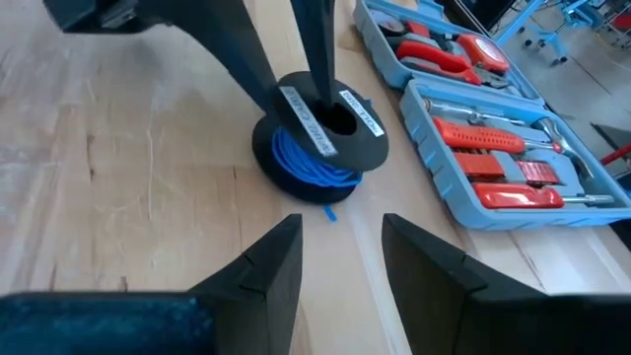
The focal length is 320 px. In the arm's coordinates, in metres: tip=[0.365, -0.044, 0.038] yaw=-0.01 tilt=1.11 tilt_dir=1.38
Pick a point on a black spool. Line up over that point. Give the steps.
Black spool: pixel (320, 133)
Spot straight below the gripper: (300, 282)
Error right in the image: about -0.005 m (as if seen from straight overhead; perspective puts the point's pixel right of the landing spot)
Error up in the image: about 0.057 m
Image right, in the arm's axes = (cos(yaw), sin(yaw)) = (cos(-0.01), sin(-0.01)) = (1.000, -0.010)
Image up, in the arm's axes = (-sin(yaw), cos(yaw)) = (0.010, 1.000)
Move = error right * image right + error up * image up = -0.005 * (1.000, -0.010) + 0.057 * (0.010, 1.000) = (-0.004, 0.057) m
New position = tip + move = (0.365, -0.044) + (-0.004, 0.057) = (0.361, 0.013) m
Length of the move = sqrt((-0.004)^2 + 0.057^2) = 0.057 m
Lined up to begin with (within 0.02 m)? 0.057 >= 0.02, so no
